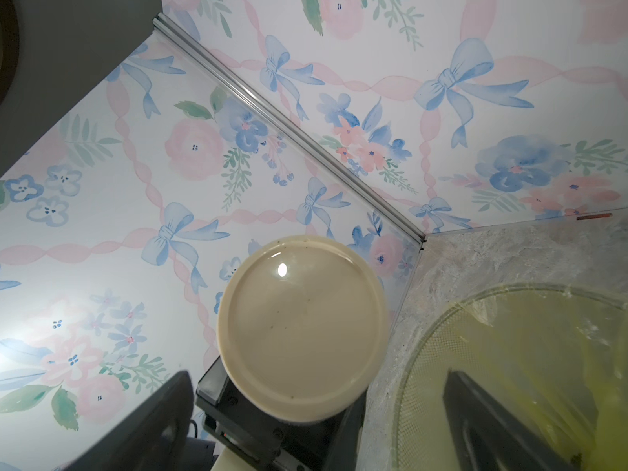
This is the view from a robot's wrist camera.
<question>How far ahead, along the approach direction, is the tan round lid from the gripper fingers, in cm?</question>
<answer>Roughly 3.0 cm</answer>
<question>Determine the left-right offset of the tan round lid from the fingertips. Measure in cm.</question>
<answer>Left 1.1 cm</answer>
